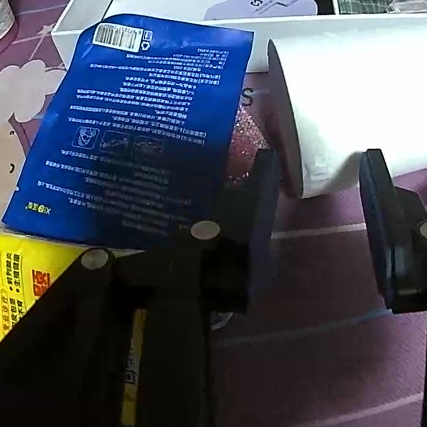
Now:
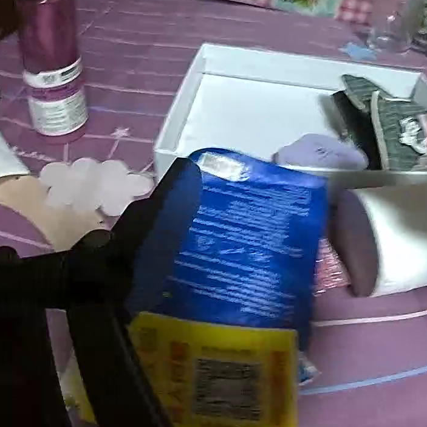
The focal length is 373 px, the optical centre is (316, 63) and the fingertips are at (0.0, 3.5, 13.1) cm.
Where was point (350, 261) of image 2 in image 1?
[282, 145]
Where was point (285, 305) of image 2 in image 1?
[174, 215]
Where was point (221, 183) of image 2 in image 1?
[118, 57]
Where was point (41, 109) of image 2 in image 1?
out of view
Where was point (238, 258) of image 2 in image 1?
[121, 152]
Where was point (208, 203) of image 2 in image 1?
[97, 84]
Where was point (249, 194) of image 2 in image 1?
[149, 65]
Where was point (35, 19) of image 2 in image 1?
out of view
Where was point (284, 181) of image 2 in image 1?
[196, 42]
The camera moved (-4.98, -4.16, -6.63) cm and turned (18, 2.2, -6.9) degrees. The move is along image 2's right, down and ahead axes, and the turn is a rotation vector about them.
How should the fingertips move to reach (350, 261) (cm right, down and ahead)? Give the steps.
In image 1: (282, 145)
Lens distortion: noticeable, but triangulation still works here
Corrected for the turn = (282, 145) rotated by (-18, -2.2, 6.9) degrees = (243, 276)
Parallax in x = 243 - 350 = -107 px
Pixels from centre = 243 - 316 = -73 px
Depth = (focal length · move right - pixels from centre · move ahead) / parallax = (373 · (-4.98) - (-73) · (-6.63)) / (-107) = (-1857.54 - 483.99) / (-107) = -2341.53 / (-107) = 21.9 cm
Right of the camera ≈ 2.2 cm
Down from the camera ≈ 12.9 cm
Offset = (right, down, depth) - fingertips = (2.2, 12.9, 21.9) - (0.0, 3.5, 13.1) = (2.2, 9.4, 8.8) cm
Between the fingers? no
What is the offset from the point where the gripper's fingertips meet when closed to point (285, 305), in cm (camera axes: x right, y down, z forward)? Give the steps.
In image 1: (174, 215)
Lens distortion: noticeable, but triangulation still works here
Corrected for the turn = (174, 215) rotated by (-18, -2.2, 6.9) degrees = (97, 357)
Parallax in x = 97 - 285 = -188 px
Pixels from centre = 97 - 316 = -219 px
Depth = (focal length · move right - pixels from centre · move ahead) / parallax = (373 · (-4.98) - (-219) · (-6.63)) / (-188) = (-1857.54 - 1451.97) / (-188) = -3309.51 / (-188) = 17.6 cm
Right of the camera ≈ -1.8 cm
Down from the camera ≈ 13.5 cm
Offset = (right, down, depth) - fingertips = (-1.8, 13.5, 17.6) - (0.0, 3.5, 13.1) = (-1.8, 10.0, 4.5) cm
Between the fingers? no
